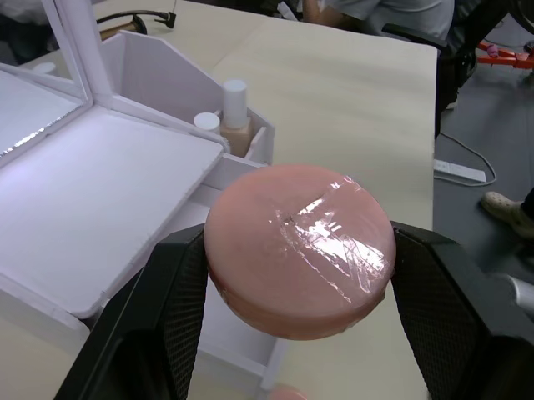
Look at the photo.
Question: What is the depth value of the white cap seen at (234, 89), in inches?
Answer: That's 12.8 inches.

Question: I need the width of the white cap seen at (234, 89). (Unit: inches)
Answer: roughly 1.0 inches

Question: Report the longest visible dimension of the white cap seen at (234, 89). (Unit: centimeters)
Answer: Around 4.9 centimeters, longest side.

